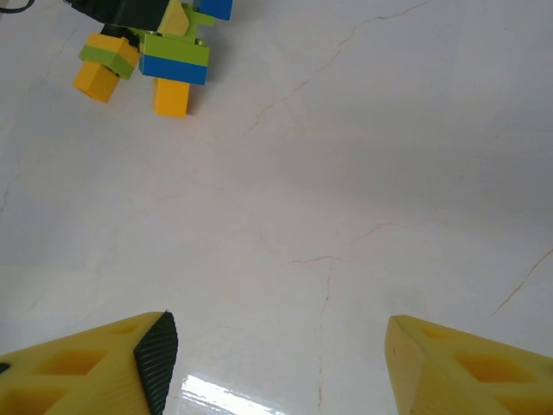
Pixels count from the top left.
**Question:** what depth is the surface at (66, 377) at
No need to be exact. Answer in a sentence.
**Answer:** Looking through the camera, the surface at (66, 377) is about 6 centimeters away.

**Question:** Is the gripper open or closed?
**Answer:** The gripper is open.

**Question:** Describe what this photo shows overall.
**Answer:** A pale, glossy surface with thin brownish vein-like or crack-like lines fills most of the view. Near the top left is a cluster of orange, lime green and blue toy bricks, with a black object beside it. Two yellow gripper fingers reach in from the bottom corners, and a bright reflection shows between them.

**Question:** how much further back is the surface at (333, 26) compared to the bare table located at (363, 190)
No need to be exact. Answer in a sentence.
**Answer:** Depth-wise, the surface at (333, 26) exceeds the bare table located at (363, 190) by 5 centimeters.

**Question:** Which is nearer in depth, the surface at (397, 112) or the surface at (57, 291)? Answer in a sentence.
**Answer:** Comparing the surface at (397, 112) with the surface at (57, 291), the nearer to the camera is the surface at (397, 112).

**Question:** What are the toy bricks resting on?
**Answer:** The pale, glossy surface

